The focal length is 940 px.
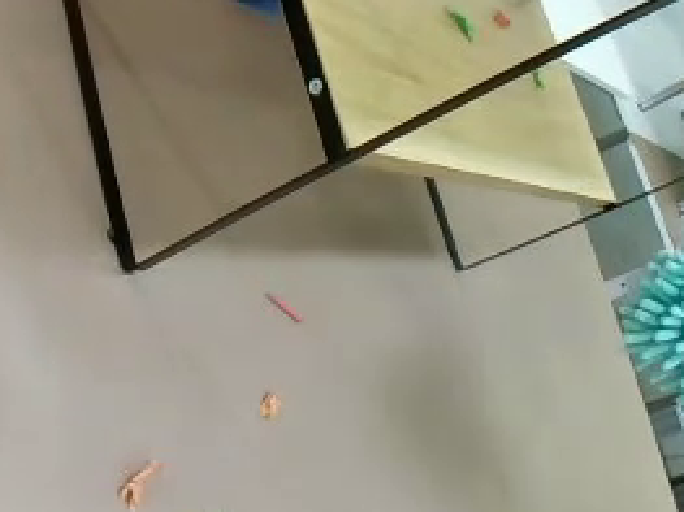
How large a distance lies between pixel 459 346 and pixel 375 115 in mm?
509

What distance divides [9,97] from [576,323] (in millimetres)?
778

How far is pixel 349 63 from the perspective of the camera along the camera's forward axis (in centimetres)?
43.4

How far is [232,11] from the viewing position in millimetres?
822

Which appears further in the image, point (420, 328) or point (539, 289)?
point (539, 289)

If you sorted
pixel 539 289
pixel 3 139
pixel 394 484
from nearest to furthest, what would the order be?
1. pixel 3 139
2. pixel 394 484
3. pixel 539 289

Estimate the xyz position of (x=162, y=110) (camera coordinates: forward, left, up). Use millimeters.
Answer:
(664, 130, 105)

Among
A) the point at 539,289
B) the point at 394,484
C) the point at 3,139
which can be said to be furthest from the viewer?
the point at 539,289

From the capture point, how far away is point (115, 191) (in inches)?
22.68

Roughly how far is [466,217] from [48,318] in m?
0.559

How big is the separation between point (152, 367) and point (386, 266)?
35.4 cm

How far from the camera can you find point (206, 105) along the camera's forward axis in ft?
2.359

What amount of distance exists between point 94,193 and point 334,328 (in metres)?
0.250

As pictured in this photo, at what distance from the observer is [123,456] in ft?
1.643

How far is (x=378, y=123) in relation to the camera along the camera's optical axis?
0.446 m

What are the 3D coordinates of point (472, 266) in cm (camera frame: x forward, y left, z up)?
(99.3, -13.8, -1.1)

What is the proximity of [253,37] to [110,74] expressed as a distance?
0.234m

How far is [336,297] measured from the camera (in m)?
0.772

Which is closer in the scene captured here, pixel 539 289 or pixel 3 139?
pixel 3 139

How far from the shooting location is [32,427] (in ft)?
1.496

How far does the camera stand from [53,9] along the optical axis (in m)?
0.603

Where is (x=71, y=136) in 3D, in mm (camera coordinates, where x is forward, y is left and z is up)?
(572, 170, 76)
